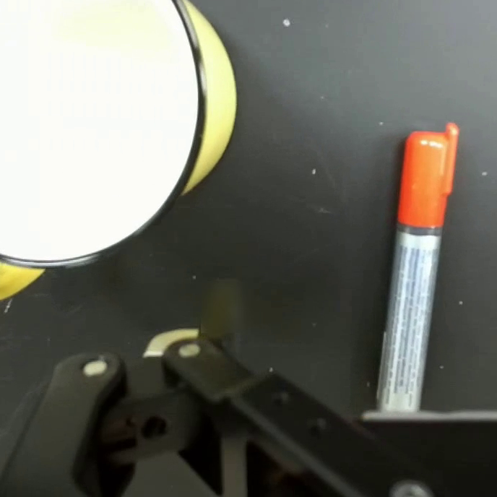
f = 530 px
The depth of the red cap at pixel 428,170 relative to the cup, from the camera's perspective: farther.
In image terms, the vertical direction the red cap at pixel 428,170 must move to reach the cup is up.
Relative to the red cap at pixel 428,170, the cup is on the left in the image.
